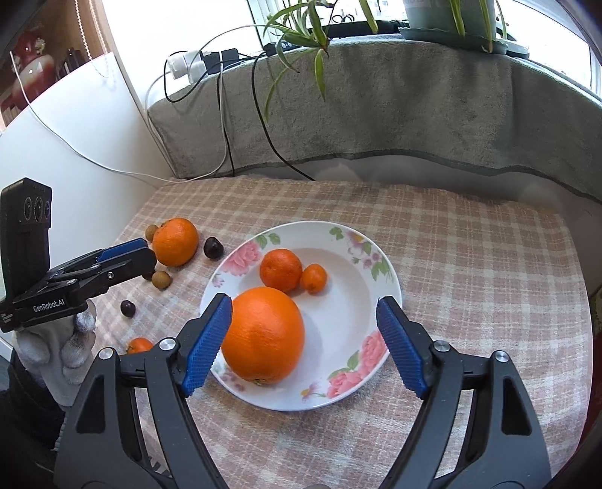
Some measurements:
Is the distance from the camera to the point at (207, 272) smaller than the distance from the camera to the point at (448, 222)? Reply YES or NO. NO.
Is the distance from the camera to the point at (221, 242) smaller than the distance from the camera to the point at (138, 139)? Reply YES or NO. YES.
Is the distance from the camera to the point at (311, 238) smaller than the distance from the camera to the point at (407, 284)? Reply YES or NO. NO.
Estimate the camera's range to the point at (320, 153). 334 mm.
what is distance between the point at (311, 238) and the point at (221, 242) 139 mm.
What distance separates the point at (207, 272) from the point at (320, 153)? 234 mm.
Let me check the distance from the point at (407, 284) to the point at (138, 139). 595 mm.
